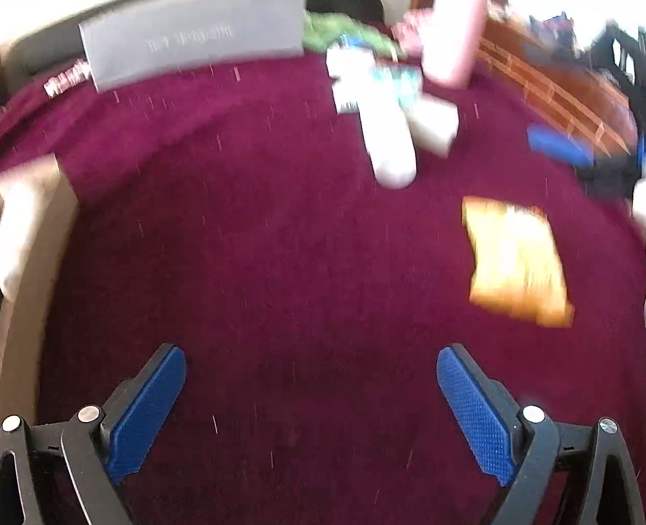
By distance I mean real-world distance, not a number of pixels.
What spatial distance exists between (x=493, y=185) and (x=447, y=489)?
216 millimetres

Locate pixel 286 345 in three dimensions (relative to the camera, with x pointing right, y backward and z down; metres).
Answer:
(-0.016, -0.136, 0.037)

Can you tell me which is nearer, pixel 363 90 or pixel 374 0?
pixel 363 90

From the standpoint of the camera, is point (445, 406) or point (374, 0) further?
point (374, 0)

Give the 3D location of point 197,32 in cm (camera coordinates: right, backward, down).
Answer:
(-14.7, -28.0, -27.6)

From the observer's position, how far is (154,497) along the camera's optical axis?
0.286 ft

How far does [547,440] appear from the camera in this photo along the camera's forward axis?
0.174 ft

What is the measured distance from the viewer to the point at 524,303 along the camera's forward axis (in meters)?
0.147

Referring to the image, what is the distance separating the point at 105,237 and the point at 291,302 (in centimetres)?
12.3

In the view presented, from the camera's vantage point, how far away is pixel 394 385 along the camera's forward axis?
128mm

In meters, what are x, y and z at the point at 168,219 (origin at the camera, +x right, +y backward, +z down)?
(-0.093, -0.171, -0.026)

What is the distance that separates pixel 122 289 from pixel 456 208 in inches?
8.34

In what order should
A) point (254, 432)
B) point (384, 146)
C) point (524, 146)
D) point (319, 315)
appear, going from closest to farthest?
point (254, 432) → point (319, 315) → point (384, 146) → point (524, 146)

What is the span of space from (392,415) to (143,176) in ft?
0.708

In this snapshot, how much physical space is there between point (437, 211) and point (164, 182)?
0.185m

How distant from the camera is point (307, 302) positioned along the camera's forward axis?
0.489 feet

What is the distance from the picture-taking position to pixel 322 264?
163 millimetres

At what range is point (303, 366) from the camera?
13.0 cm

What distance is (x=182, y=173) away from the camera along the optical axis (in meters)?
0.196

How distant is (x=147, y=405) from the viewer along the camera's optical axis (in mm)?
76

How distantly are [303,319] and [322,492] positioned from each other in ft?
0.258

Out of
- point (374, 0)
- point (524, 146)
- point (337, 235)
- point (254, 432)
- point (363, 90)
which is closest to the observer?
point (254, 432)

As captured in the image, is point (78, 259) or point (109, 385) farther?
point (78, 259)
